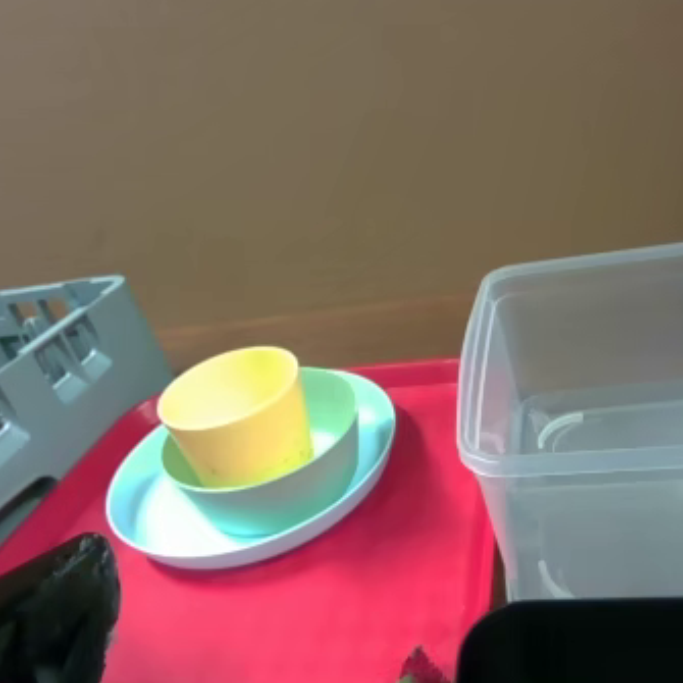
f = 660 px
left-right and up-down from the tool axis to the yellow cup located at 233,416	Left: 0.106 m and down: 0.116 m.
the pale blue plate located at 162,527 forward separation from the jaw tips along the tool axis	0.234 m.
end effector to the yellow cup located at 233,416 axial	0.221 m.
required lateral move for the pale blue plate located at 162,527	Left.
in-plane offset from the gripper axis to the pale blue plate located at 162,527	Left: 0.164 m and down: 0.202 m.
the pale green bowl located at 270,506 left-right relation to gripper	Left.
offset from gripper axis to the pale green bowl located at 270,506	Left: 0.087 m and down: 0.159 m.
